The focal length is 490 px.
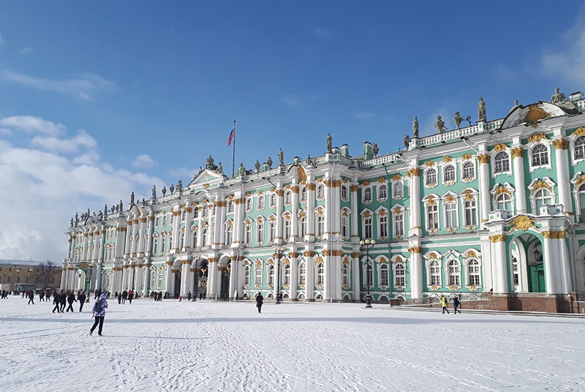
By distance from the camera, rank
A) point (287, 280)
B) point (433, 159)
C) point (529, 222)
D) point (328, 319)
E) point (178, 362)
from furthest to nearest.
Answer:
point (287, 280)
point (433, 159)
point (529, 222)
point (328, 319)
point (178, 362)

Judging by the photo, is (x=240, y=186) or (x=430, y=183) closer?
(x=430, y=183)

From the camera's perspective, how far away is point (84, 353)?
13445 mm

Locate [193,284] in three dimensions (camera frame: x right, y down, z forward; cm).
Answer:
(-1306, 1171, 6419)

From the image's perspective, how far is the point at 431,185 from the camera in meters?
43.2

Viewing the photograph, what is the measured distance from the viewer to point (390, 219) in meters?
46.8

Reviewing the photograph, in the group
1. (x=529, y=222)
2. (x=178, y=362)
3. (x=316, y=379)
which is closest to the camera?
(x=316, y=379)

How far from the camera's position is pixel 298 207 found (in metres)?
52.3

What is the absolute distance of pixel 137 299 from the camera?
215ft

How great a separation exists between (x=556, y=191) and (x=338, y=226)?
64.8 feet

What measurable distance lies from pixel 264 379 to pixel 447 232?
1345 inches

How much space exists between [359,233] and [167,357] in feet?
126

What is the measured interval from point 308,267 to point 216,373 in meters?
38.6

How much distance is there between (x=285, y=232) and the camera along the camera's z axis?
176 feet

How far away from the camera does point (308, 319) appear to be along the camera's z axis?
25250 millimetres

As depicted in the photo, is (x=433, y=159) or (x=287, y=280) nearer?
(x=433, y=159)

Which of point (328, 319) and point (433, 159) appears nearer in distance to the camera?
point (328, 319)

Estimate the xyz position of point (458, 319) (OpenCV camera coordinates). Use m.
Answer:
(8.71, 6.45, 25.48)

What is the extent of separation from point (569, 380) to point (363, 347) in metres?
5.91

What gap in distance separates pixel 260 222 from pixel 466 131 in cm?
2572

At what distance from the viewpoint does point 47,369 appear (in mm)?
10961

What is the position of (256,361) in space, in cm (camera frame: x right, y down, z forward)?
(-92, 419, 1231)

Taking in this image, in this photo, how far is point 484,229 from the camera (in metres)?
37.1
